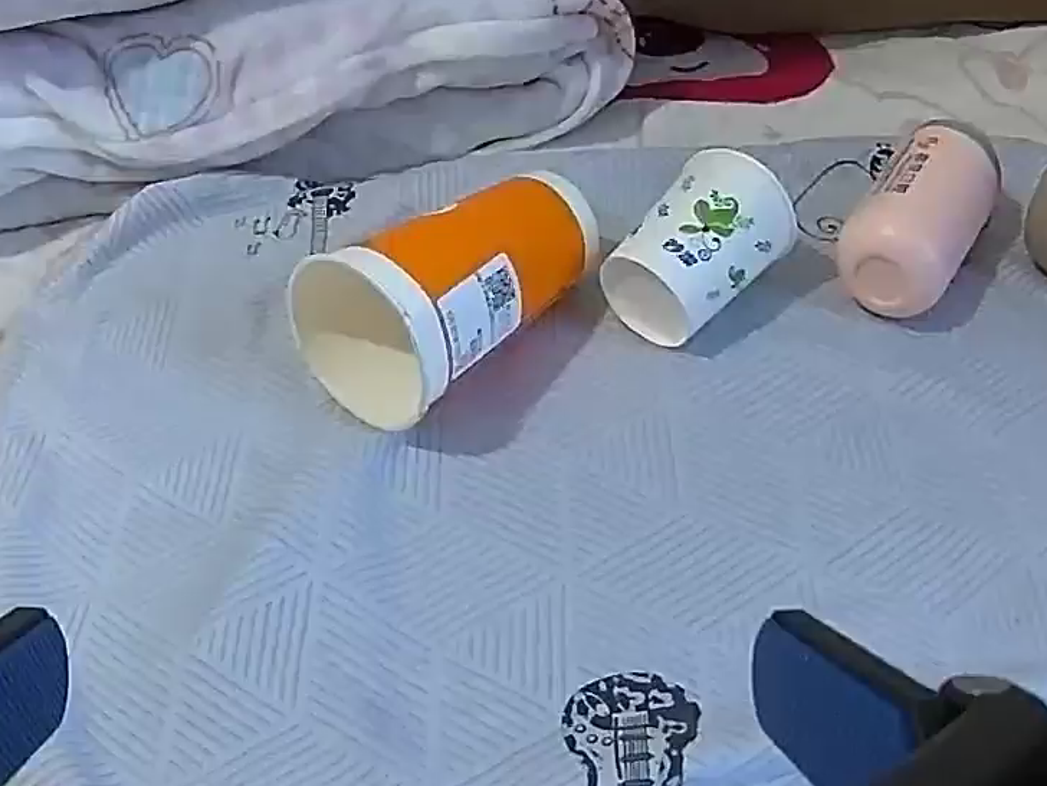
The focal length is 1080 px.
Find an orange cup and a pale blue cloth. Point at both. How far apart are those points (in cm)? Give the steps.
Orange cup: at (397, 314), depth ≈ 42.2 cm
Pale blue cloth: at (341, 645), depth ≈ 40.5 cm
Gap across the image ≈ 13.0 cm
Depth gap = 42.2 - 40.5 = 1.7 cm
Distance = sqrt(gap across the image^2 + depth gap^2) = sqrt(13.0^2 + 1.7^2) = 13.1 cm
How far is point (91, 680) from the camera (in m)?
0.405
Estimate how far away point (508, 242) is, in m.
0.468
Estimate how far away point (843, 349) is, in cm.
48.2
